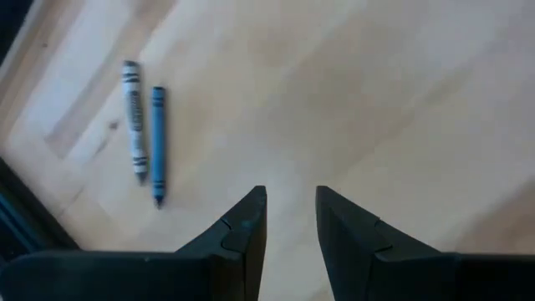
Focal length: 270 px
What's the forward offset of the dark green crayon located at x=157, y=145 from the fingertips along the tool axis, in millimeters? 90
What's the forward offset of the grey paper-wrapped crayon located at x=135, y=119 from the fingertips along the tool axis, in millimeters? 97
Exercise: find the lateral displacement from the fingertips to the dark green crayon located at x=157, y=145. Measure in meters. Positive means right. -0.092
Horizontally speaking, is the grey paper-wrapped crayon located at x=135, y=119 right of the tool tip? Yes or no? No
